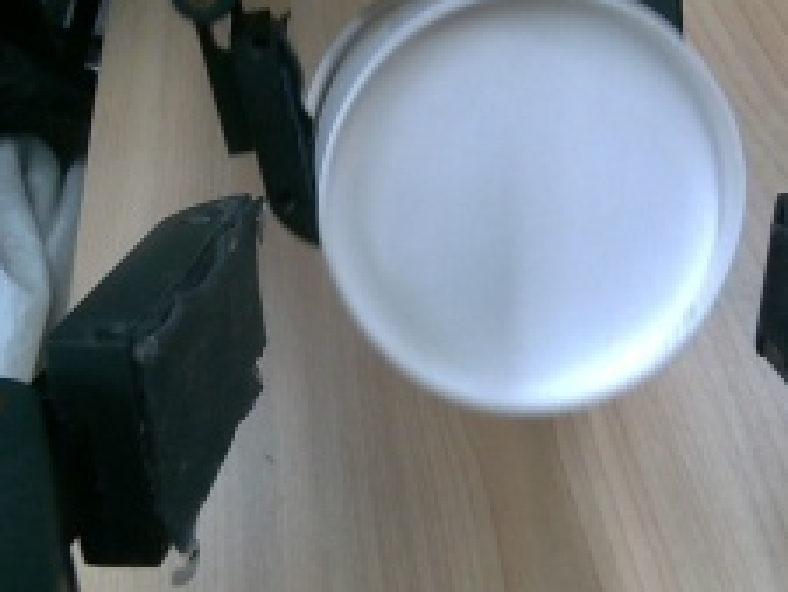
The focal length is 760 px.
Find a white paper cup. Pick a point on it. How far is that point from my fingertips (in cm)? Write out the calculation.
Where the fingertips would meet: at (510, 246), depth ≈ 11.2 cm
White paper cup: at (530, 166), depth ≈ 11.4 cm
Ahead = object depth − fingertip depth = 11.4 − 11.2 = 0.2 cm
Right of the fingertips ≈ 0.3 cm
Down from the fingertips ≈ -1.2 cm
Distance = √(ahead² + right² + down²) = √(0.2² + 0.3² + (-1.2)²) = 1.3 cm
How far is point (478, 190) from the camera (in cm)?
11.4
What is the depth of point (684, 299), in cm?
11.5
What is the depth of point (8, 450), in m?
0.060
